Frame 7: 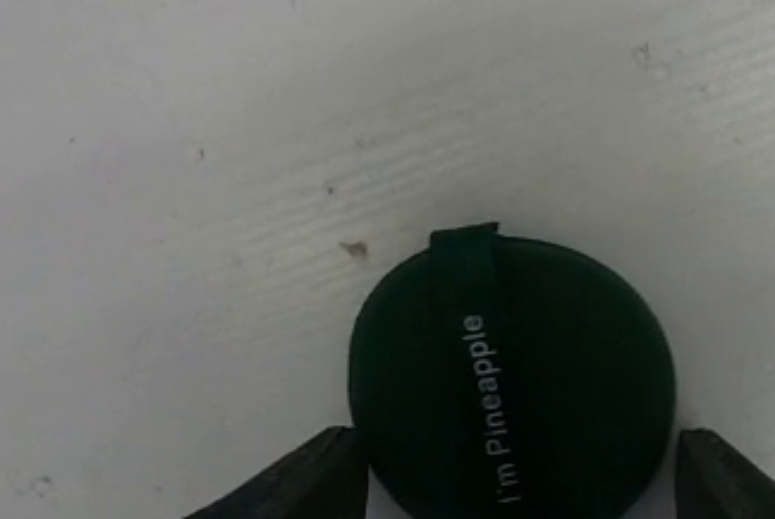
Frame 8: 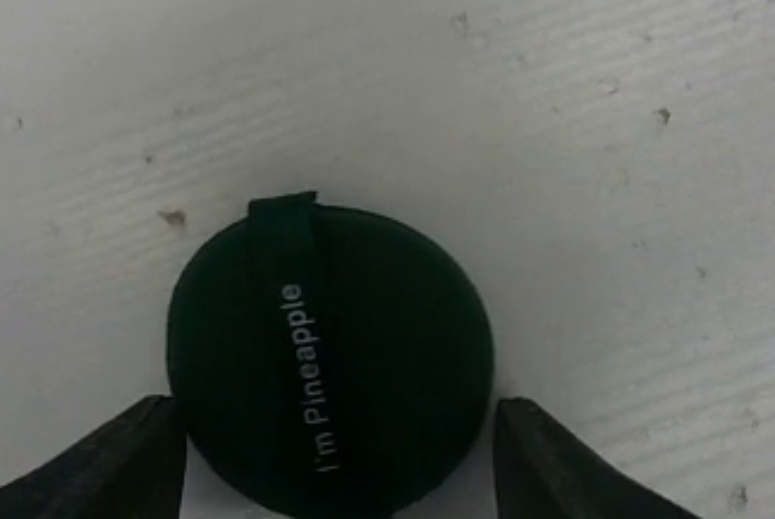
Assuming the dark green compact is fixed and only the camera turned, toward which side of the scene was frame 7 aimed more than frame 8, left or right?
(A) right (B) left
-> B
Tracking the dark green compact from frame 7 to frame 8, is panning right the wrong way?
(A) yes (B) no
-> A
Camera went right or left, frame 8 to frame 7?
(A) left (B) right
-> A
